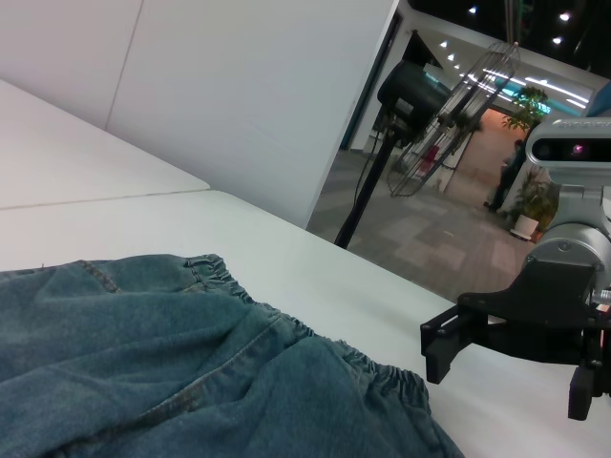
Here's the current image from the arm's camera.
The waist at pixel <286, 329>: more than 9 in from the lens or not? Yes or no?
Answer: yes
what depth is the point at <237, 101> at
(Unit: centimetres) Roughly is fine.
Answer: 89 cm
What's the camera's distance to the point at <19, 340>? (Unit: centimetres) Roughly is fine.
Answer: 32 cm
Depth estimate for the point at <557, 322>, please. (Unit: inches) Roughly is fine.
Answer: 12 in
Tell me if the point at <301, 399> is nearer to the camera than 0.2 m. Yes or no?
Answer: no
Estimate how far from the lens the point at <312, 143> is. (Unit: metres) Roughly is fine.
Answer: 0.87 m
